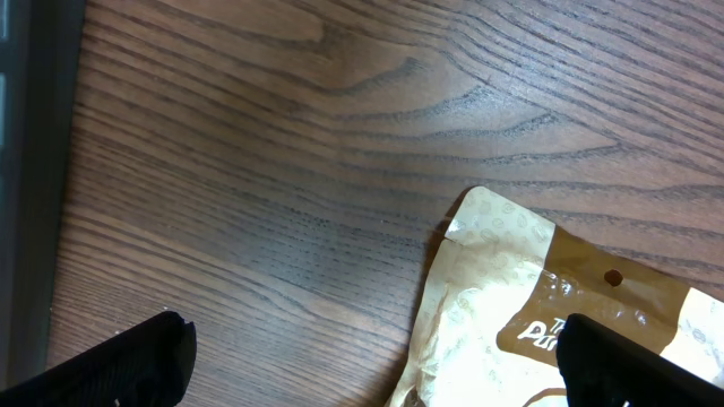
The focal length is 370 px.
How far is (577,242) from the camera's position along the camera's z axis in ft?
0.541

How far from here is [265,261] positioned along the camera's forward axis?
7.27 inches

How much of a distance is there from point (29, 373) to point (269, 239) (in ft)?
0.586

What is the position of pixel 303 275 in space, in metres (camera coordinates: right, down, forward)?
(-0.030, 0.036, 0.185)

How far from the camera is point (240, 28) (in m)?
0.149

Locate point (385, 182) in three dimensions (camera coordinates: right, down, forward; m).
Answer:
(0.010, -0.010, 0.166)

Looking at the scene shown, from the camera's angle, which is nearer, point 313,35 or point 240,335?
point 313,35

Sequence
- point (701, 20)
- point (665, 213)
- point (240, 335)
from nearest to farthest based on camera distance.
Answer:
point (701, 20), point (665, 213), point (240, 335)

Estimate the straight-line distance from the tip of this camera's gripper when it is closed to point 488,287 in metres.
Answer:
0.082

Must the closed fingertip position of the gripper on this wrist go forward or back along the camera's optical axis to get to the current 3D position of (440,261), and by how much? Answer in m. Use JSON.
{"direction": "forward", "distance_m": 0.067}

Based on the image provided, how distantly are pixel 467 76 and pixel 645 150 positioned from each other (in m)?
0.082

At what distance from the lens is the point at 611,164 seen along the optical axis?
0.510 feet

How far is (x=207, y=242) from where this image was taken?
18.4cm

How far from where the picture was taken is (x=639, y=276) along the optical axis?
16.5 centimetres

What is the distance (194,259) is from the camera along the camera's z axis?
0.188 metres

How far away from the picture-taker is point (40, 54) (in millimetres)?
140

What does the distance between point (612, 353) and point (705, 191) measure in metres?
0.132

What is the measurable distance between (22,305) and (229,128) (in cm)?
14.3

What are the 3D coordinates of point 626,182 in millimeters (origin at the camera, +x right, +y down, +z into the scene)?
(114, -9, 158)

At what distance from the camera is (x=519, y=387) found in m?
0.173

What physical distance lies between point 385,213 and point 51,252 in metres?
0.176

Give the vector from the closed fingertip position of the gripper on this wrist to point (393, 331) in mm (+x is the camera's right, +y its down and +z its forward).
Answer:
(16, 33, 98)

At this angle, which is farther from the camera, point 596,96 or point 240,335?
point 240,335

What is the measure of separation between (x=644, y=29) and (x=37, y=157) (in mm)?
251

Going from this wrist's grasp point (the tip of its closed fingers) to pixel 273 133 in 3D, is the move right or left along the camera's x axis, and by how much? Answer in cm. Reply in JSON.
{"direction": "left", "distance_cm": 3.9}

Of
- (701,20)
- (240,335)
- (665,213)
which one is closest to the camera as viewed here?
(701,20)

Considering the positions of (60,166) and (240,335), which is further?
(240,335)
